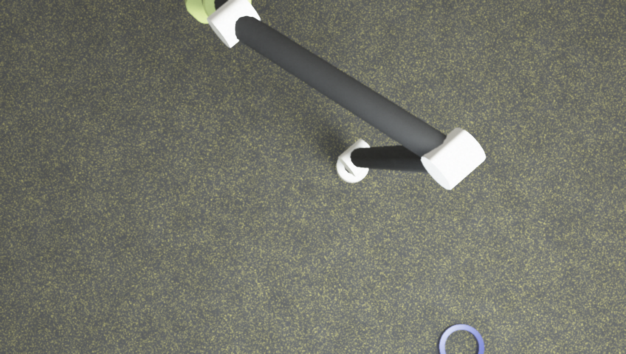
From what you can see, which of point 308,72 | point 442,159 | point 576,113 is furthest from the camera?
point 576,113

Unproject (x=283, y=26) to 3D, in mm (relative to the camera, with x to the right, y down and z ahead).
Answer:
(-69, -349, 1601)

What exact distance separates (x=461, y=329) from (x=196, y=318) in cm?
58.0

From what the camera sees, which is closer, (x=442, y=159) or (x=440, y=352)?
(x=442, y=159)

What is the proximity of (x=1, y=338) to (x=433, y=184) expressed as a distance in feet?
3.316

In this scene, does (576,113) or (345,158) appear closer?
(345,158)

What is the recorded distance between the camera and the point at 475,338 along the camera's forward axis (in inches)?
59.82

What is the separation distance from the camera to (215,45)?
159.1 cm

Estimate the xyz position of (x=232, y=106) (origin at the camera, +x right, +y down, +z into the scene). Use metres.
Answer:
(-0.185, -0.161, 1.575)

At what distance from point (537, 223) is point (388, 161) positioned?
0.614 m

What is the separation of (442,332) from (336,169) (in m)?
0.429

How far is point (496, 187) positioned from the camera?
5.146ft

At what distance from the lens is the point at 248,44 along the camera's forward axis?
0.987 m

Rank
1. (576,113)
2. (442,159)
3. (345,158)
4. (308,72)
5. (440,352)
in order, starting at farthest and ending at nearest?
(576,113)
(440,352)
(345,158)
(308,72)
(442,159)

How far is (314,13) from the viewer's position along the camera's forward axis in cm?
160.7

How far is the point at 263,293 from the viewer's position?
1.526 meters

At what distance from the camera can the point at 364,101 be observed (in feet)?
2.956

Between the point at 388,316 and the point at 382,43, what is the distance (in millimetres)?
624

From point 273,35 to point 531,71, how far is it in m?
0.853

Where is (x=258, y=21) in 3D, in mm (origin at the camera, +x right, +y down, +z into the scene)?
(-77, -221, 984)

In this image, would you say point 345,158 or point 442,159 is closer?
point 442,159

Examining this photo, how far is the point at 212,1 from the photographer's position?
3.476ft

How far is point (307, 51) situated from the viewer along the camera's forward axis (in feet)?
3.123
